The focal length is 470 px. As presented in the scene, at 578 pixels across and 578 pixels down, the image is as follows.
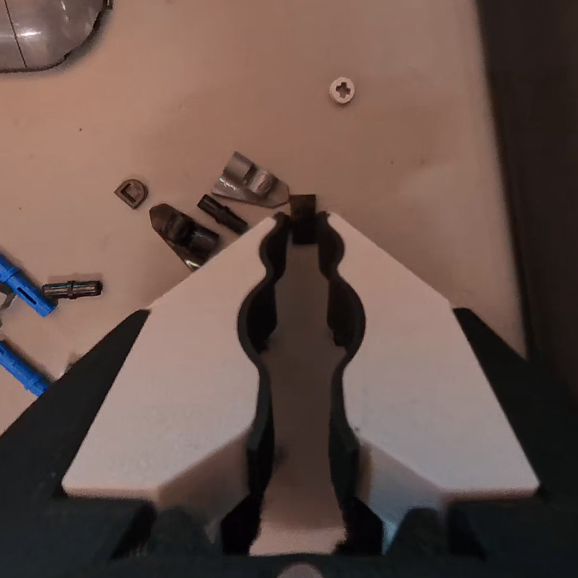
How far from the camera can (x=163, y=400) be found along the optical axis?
0.077 metres

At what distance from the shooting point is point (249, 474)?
0.073 metres

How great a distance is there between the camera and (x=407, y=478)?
65mm

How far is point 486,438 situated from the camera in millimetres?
69

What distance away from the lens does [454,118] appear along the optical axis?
0.502ft

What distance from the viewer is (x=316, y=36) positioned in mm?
142

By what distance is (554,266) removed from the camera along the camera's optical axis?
0.154m

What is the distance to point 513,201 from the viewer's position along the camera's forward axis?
6.16 inches

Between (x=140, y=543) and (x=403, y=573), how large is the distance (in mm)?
33

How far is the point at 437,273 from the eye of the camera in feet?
0.539

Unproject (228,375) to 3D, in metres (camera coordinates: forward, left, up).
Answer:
(0.081, 0.010, -0.014)

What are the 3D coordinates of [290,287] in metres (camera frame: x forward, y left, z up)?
(0.159, -0.001, 0.001)

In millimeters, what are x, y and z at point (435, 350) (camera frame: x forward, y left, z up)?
(85, -27, -11)
